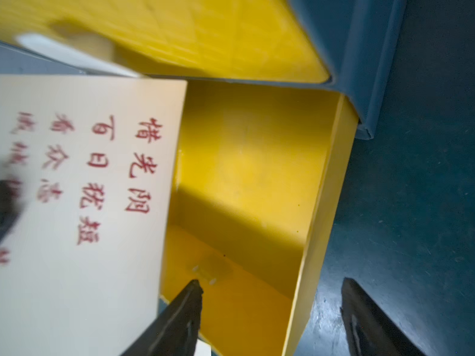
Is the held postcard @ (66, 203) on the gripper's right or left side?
Left.
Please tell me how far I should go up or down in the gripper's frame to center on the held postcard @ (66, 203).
3.7 cm up.
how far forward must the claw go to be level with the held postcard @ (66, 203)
Approximately 1.4 cm.
